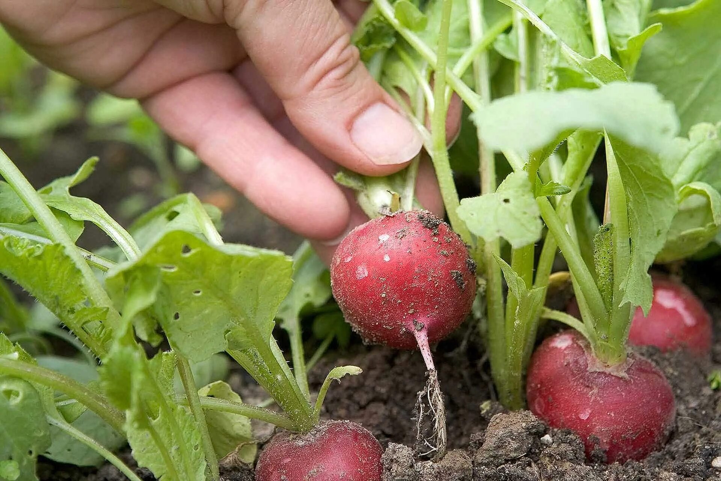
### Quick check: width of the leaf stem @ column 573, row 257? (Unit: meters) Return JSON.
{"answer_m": 0.004}

